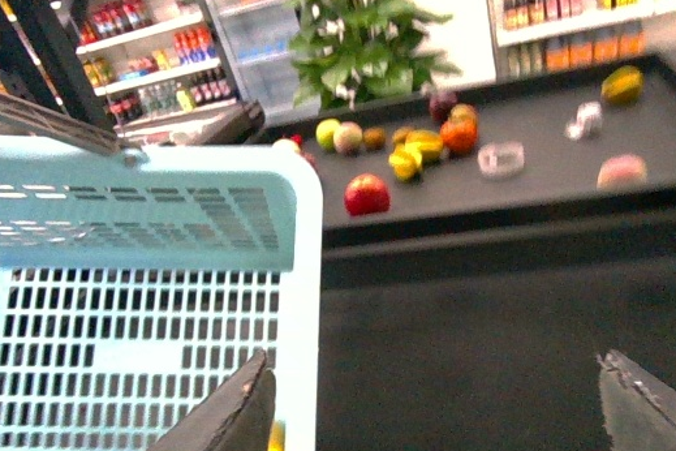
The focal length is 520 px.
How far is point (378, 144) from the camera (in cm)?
141.7
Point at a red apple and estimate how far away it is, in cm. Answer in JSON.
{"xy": [366, 192], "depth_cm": 105.9}
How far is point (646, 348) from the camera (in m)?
0.619
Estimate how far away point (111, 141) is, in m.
0.326
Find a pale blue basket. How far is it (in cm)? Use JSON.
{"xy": [129, 276], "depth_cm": 52.3}
